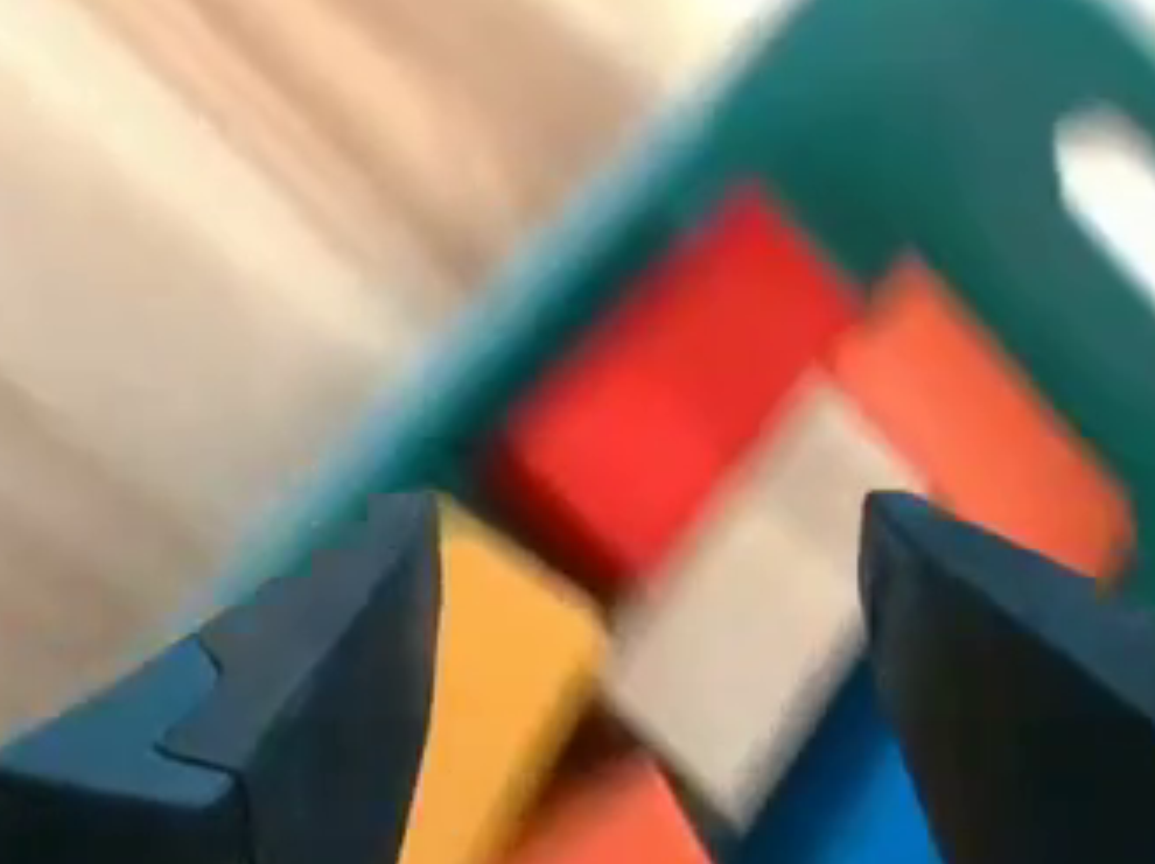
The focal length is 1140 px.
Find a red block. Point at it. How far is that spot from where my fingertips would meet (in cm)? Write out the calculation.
Where the fingertips would meet: at (666, 537), depth ≈ 10.9 cm
Red block: at (642, 421), depth ≈ 16.6 cm
Ahead = object depth - fingertip depth = 16.6 - 10.9 = 5.7 cm
Right of the fingertips ≈ 0.2 cm
Down from the fingertips ≈ -0.7 cm
Straight-line distance = sqrt(ahead^2 + right^2 + down^2) = sqrt(5.7^2 + 0.2^2 + (-0.7)^2) = 5.7 cm
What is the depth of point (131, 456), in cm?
17.2
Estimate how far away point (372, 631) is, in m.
0.081
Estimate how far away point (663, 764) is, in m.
0.162
